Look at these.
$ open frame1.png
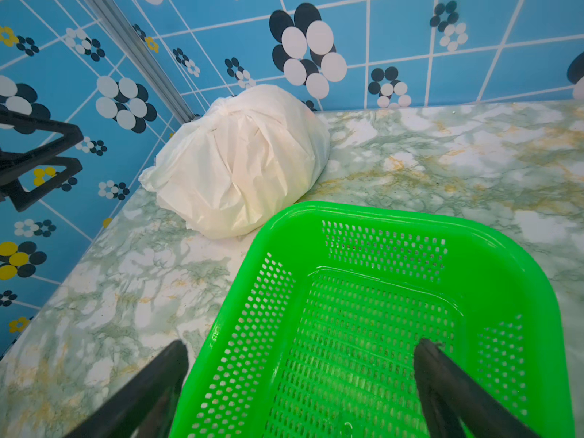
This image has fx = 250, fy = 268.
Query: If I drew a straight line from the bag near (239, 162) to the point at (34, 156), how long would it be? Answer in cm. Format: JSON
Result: {"value_cm": 21}
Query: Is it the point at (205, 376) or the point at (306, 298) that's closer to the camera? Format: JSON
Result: {"value": "point at (205, 376)"}
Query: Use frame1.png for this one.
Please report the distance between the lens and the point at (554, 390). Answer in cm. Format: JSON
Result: {"value_cm": 15}
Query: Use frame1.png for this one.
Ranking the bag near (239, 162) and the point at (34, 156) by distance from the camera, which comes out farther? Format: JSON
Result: {"value": "bag near (239, 162)"}
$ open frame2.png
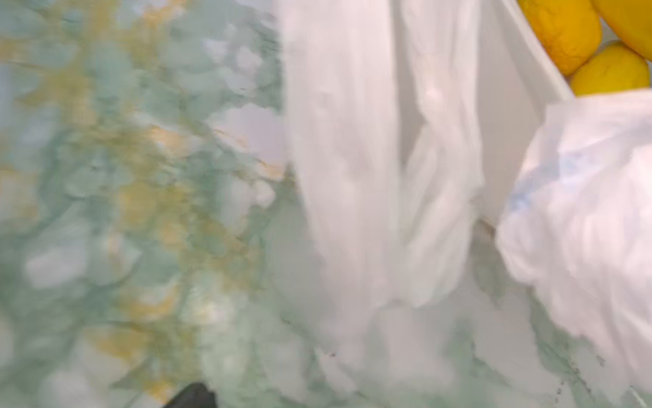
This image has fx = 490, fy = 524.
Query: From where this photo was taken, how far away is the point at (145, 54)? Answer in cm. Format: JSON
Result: {"value_cm": 30}
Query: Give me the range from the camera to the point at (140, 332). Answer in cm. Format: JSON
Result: {"value_cm": 23}
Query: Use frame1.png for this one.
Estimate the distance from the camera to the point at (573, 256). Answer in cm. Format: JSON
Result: {"value_cm": 25}
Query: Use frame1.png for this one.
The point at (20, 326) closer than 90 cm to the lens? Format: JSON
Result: {"value": true}
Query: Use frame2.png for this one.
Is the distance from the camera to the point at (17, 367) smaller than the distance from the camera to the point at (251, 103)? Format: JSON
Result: {"value": true}
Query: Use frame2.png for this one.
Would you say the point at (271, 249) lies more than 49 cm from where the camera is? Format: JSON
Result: {"value": false}
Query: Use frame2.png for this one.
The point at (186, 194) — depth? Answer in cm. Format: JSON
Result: {"value_cm": 26}
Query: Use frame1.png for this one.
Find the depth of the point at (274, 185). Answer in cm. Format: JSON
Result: {"value_cm": 37}
